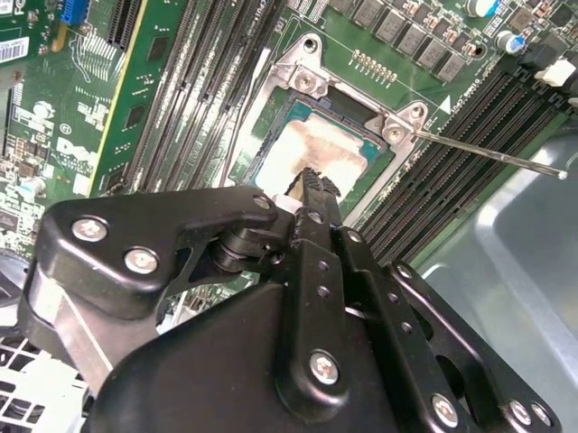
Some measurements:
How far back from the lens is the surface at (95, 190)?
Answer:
15.2 cm
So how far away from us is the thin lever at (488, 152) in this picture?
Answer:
12.0 cm
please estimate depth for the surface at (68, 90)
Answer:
15.8 cm
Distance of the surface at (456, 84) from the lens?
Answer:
15.3 cm
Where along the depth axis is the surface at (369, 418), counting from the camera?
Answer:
6.5 cm
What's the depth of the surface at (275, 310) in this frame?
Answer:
7.8 cm
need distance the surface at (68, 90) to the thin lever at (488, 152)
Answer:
17.3 cm
